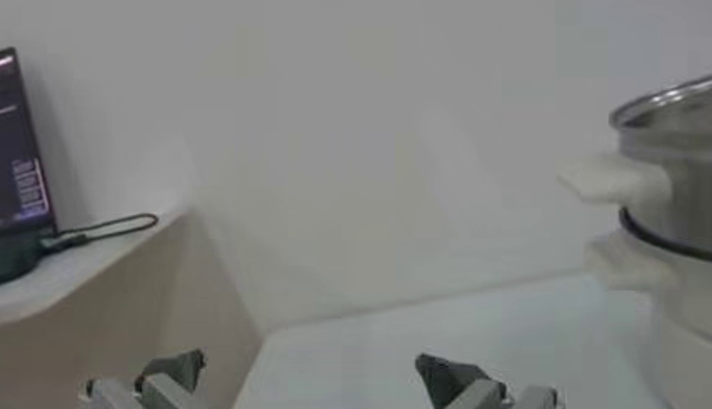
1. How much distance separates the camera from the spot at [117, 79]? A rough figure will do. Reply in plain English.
It's roughly 0.70 m from the lens.
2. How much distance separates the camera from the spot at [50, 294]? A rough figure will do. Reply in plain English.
It's roughly 0.42 m from the lens.
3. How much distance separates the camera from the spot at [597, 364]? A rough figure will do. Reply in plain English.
It's roughly 0.51 m from the lens.
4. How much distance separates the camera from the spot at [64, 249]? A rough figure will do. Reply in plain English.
It's roughly 0.56 m from the lens.
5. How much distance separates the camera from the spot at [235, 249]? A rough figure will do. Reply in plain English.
It's roughly 0.74 m from the lens.
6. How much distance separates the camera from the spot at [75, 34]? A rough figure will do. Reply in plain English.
It's roughly 0.69 m from the lens.
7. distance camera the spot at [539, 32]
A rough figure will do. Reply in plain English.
Estimated at 0.66 m.
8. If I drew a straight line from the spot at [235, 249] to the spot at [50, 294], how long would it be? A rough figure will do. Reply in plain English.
Just about 0.33 m.
